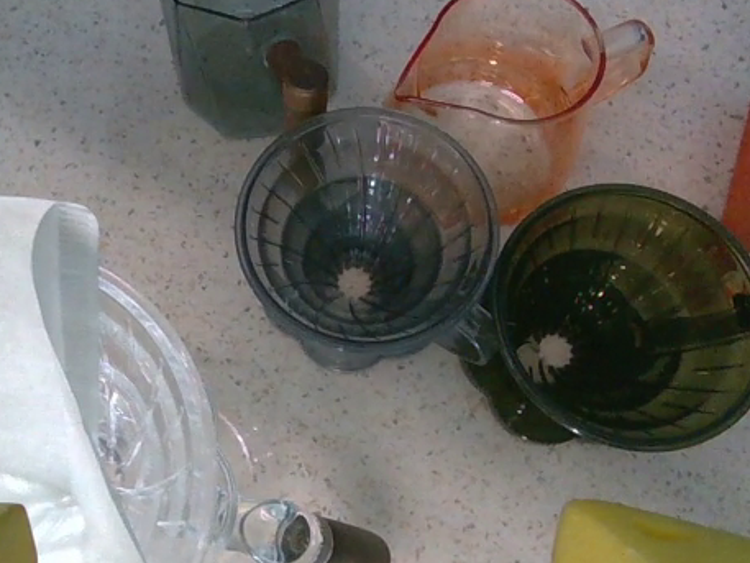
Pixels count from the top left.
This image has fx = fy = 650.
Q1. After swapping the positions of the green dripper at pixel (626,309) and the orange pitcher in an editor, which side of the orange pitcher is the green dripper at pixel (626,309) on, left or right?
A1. left

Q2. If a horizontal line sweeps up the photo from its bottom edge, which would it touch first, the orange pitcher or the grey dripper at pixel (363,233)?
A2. the grey dripper

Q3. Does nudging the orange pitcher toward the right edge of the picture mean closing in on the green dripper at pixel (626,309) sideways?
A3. yes

